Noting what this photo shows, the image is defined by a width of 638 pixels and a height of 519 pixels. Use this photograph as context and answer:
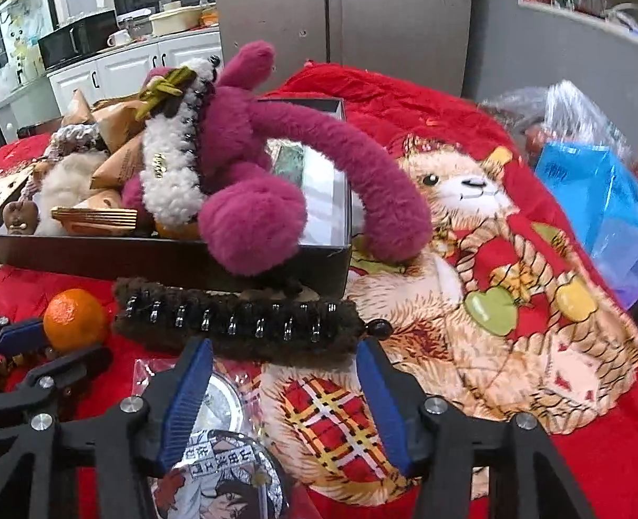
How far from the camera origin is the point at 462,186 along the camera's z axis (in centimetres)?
21.7

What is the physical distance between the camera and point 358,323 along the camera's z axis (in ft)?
0.445

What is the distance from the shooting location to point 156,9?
1.380m

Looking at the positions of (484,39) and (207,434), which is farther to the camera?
(484,39)

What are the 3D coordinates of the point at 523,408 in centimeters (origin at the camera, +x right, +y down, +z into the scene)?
(10.6, 7.5, 12.8)

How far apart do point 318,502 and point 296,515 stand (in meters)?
0.010

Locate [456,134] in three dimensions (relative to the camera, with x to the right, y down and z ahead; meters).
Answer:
(0.156, -0.135, 0.316)

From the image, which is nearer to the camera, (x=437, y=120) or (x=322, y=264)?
(x=322, y=264)

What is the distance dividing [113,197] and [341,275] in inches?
5.77

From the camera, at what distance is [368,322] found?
0.167m

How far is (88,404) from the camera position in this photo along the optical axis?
122 millimetres

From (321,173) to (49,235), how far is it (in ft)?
0.691

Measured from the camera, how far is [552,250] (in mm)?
175

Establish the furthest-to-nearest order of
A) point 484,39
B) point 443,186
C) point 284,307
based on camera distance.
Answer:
point 484,39 → point 443,186 → point 284,307

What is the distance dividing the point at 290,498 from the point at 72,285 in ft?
0.633

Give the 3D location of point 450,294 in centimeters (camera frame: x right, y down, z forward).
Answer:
(7.8, 2.1, 17.9)

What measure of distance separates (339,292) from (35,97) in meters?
2.475

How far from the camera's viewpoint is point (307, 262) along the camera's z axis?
0.153 m

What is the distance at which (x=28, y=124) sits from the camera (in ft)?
4.387

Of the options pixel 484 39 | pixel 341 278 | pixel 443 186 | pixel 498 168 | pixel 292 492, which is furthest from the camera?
pixel 484 39

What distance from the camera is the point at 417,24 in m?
0.851

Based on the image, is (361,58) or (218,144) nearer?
(218,144)

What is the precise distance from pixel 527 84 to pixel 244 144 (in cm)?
91.1
